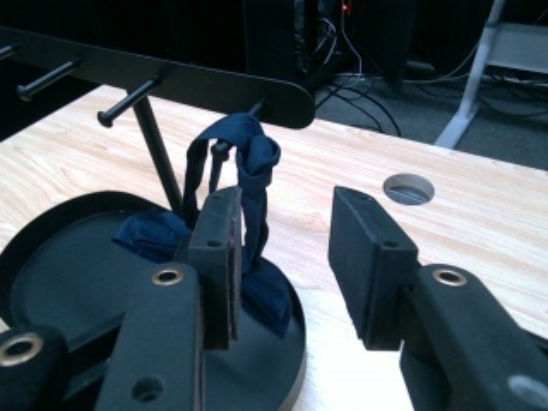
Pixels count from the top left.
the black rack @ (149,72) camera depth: 20.0 cm
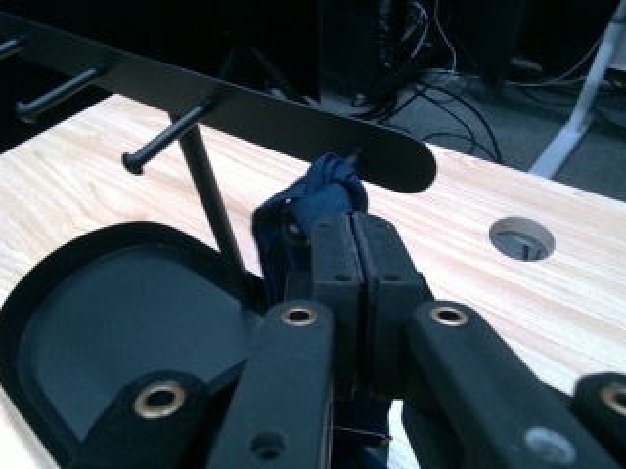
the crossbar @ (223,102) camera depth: 16.1 cm
